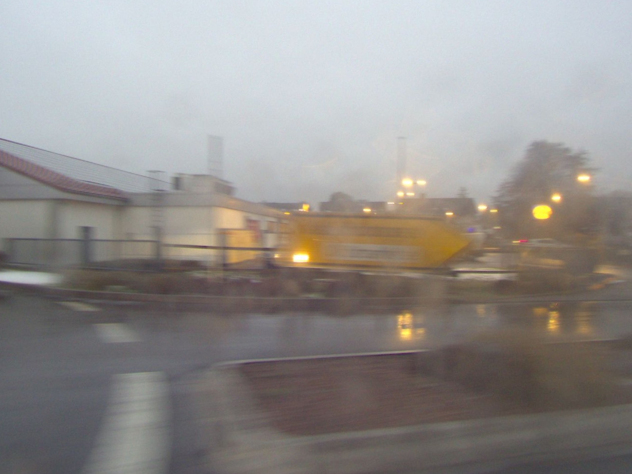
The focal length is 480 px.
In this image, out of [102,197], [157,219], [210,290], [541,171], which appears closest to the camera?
[541,171]

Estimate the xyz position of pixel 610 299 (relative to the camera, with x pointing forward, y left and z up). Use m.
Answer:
(13.93, -8.02, -1.65)

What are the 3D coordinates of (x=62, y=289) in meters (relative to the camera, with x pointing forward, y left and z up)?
(11.36, 6.28, -1.25)

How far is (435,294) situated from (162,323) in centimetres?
699

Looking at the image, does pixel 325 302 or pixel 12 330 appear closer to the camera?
pixel 325 302

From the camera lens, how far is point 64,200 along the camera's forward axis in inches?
849

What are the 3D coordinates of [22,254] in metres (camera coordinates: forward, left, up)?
(21.01, 13.58, -0.77)

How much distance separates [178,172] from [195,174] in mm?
2692

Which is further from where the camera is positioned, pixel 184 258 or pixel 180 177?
pixel 180 177

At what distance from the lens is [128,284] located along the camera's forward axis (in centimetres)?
1167

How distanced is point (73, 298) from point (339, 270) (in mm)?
8857

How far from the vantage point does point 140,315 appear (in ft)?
36.2

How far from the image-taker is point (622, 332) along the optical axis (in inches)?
244

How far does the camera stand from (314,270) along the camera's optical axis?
14.7 feet

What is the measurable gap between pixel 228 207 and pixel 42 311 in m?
11.9

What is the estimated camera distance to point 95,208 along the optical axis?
24.2m

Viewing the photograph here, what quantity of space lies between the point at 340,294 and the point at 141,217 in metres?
18.3

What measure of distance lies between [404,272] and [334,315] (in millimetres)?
7352

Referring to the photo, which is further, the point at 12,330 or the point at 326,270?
the point at 12,330

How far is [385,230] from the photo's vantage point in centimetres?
440

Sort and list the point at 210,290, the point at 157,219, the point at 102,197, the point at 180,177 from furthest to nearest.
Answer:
1. the point at 180,177
2. the point at 157,219
3. the point at 102,197
4. the point at 210,290

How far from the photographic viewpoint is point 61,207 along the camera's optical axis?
2128cm

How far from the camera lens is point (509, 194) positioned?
421cm
